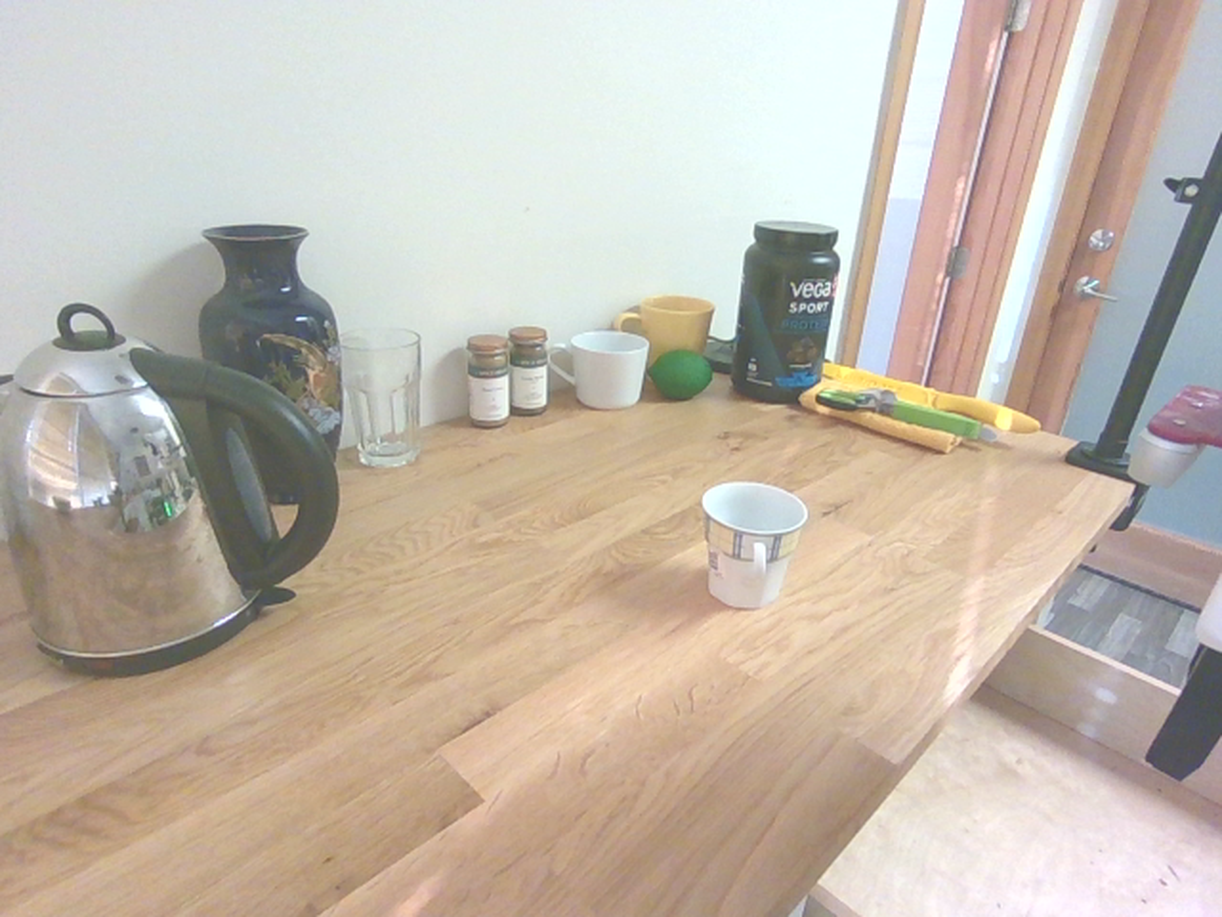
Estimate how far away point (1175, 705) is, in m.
0.369
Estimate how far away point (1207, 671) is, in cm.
35.0
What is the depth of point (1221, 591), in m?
0.305
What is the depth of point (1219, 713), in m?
0.355
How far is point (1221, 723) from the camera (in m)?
0.356
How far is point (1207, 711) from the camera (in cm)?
35.8
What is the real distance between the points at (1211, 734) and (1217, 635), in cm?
9.0
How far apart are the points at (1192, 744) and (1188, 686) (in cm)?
3.5
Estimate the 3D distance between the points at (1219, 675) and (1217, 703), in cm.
1.7
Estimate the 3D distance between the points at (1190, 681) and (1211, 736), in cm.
3.1
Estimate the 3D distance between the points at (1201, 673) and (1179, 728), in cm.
3.9
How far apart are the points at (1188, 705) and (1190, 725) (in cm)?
1.2
